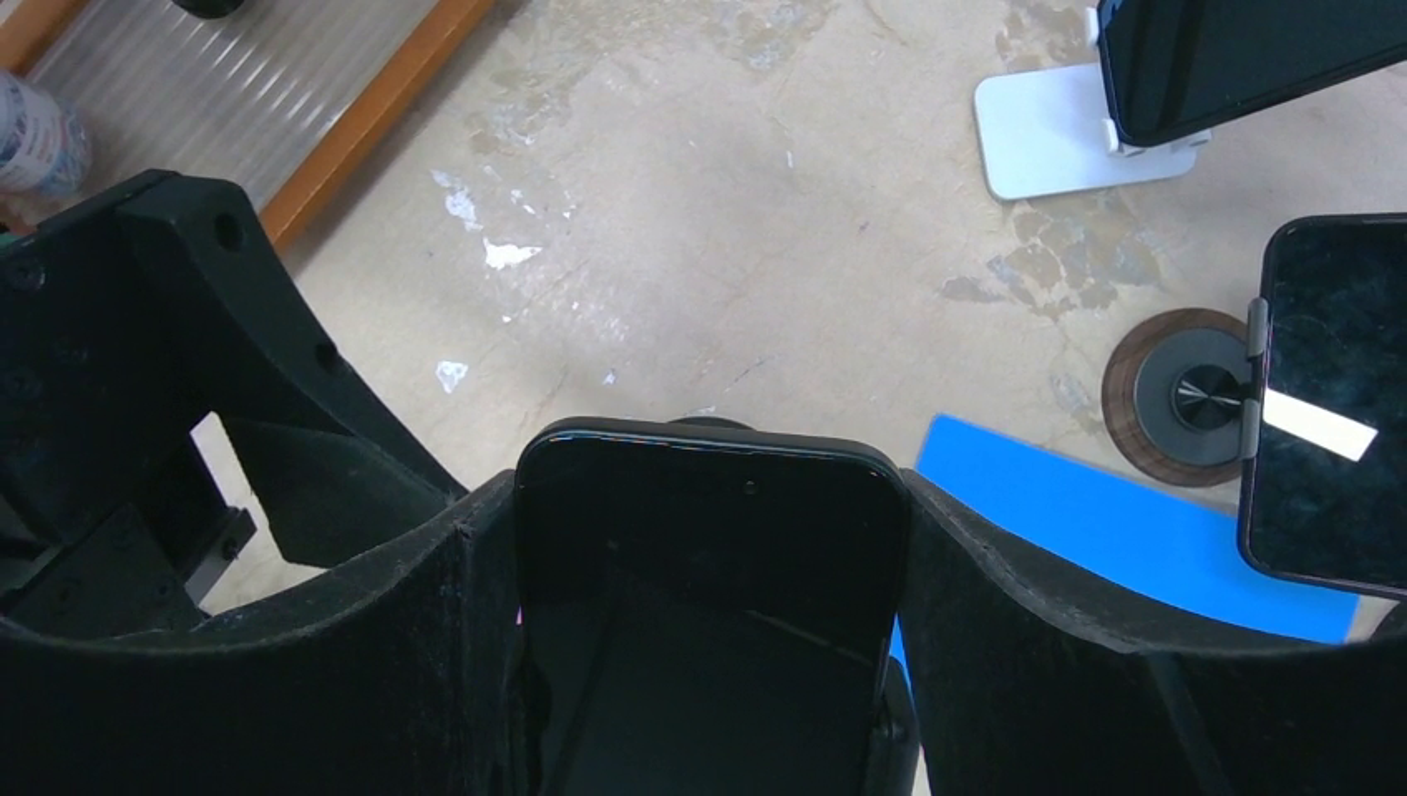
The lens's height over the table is 15.0 in.
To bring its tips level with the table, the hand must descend 9.1 in.
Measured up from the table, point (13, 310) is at 10.5 in.
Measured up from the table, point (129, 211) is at 9.9 in.
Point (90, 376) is 9.9 in above the table.
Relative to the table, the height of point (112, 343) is 9.8 in.
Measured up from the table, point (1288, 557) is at 3.5 in.
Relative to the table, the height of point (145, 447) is 9.4 in.
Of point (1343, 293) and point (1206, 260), point (1343, 293) is higher.
